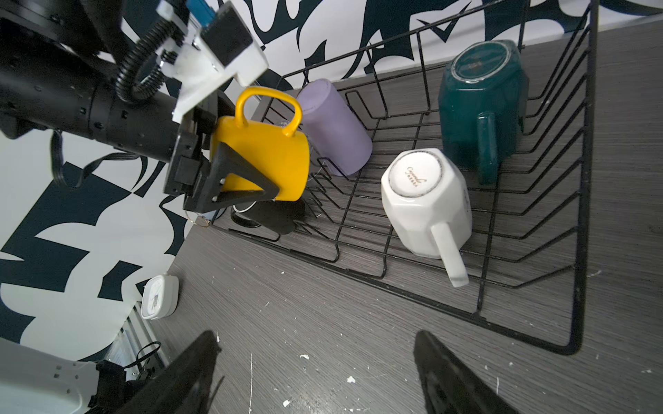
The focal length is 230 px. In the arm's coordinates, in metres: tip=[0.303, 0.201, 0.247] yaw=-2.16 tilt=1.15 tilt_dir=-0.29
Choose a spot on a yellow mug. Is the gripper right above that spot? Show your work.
Yellow mug: at (265, 143)
Where the gripper would land: (429, 362)
Offset right in the image ~ -0.071 m
Offset up in the image ~ 0.174 m
Image right, in the arm's axes = (cos(yaw), sin(yaw)) = (cos(-2.16), sin(-2.16)) = (-0.556, -0.831)
Image up, in the arm's axes = (-sin(yaw), cos(yaw)) = (0.831, -0.556)
Move = offset right * image right + offset up * image up = -0.071 * (-0.556, -0.831) + 0.174 * (0.831, -0.556) = (0.184, -0.038) m
New position = tip + move = (0.303, 0.201) + (0.184, -0.038) = (0.487, 0.163) m
Distance to move = sqrt(0.184**2 + (-0.038)**2) = 0.188 m
Lined up (within 0.02 m)? 0.188 >= 0.02, so no
